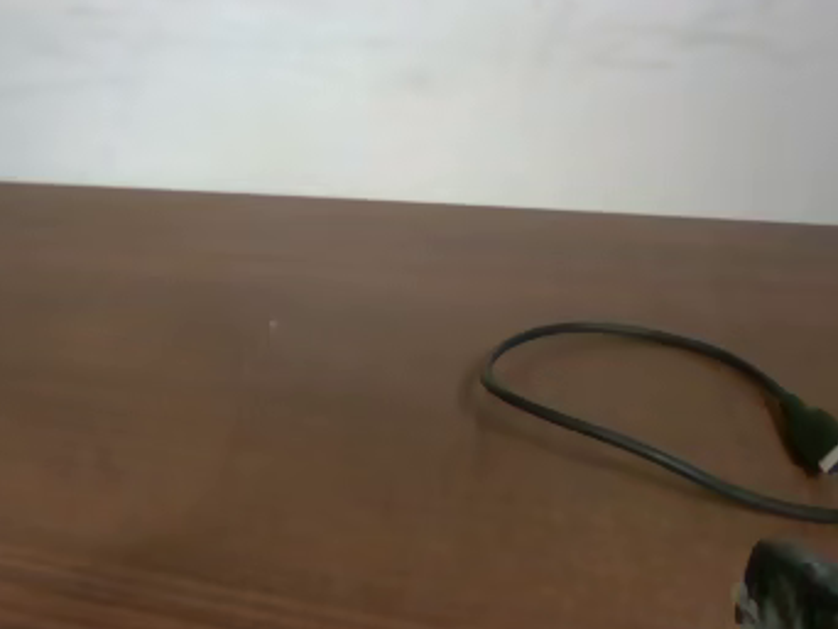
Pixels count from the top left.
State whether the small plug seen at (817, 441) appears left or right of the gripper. right
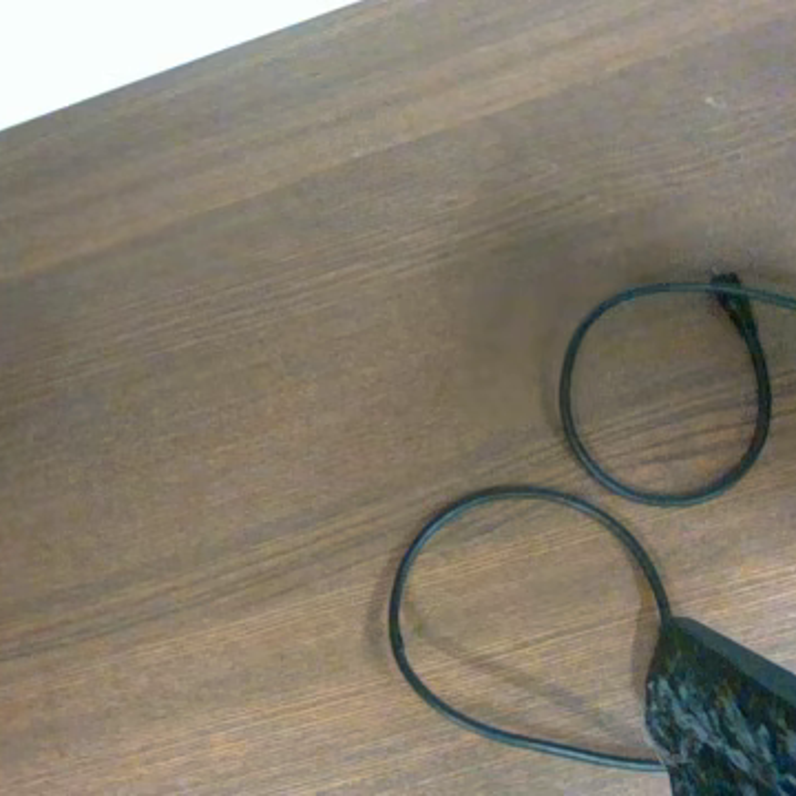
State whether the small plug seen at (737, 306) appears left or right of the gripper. right
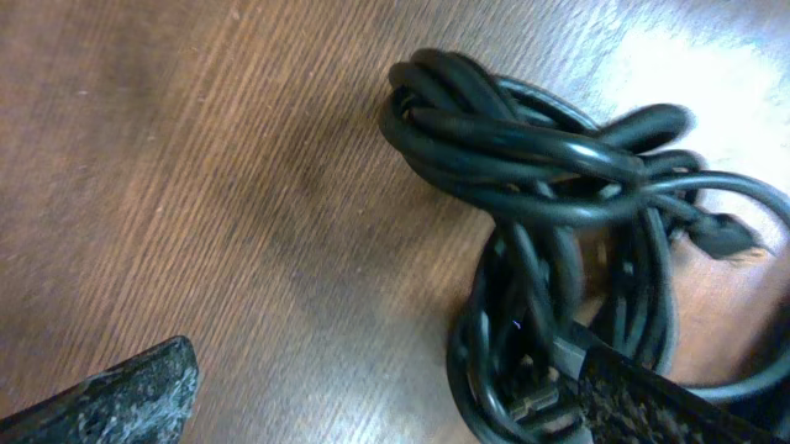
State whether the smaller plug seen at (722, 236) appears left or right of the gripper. right
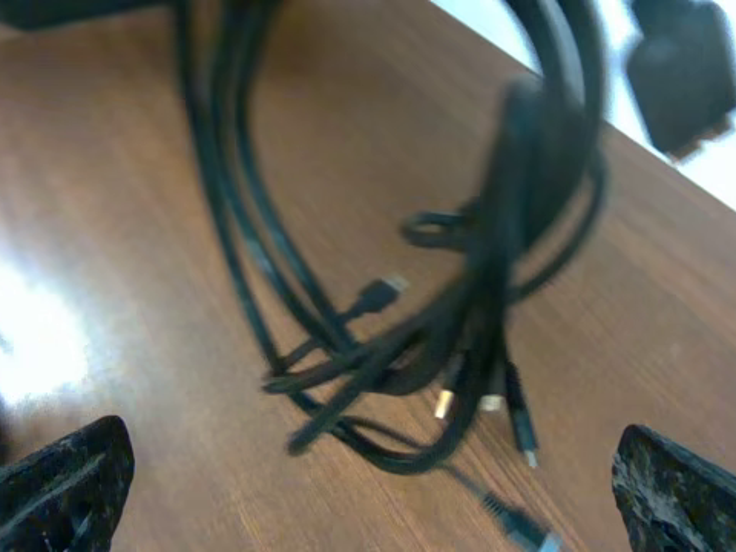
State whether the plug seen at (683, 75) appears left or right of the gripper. right
